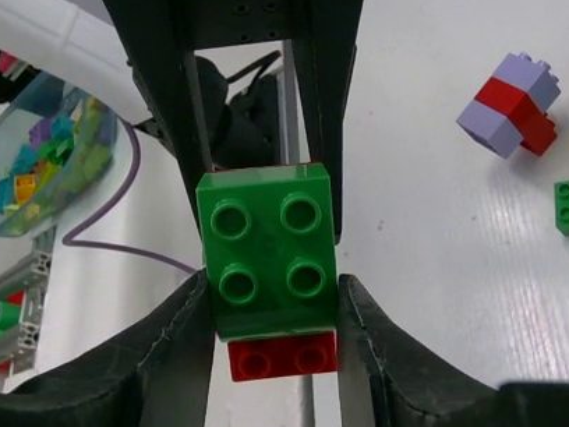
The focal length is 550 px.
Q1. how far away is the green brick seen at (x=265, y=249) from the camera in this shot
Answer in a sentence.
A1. Relative to the camera, the green brick seen at (x=265, y=249) sits at a depth of 13.7 cm.

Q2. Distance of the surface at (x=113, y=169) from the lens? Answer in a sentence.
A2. The image puts the surface at (x=113, y=169) at a depth of 84.4 cm.

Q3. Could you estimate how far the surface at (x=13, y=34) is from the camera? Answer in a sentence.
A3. The camera sees the surface at (x=13, y=34) at a depth of 42.0 cm.

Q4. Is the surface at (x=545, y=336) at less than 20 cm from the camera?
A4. no

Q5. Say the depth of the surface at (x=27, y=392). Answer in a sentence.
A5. The image puts the surface at (x=27, y=392) at a depth of 6.8 cm.

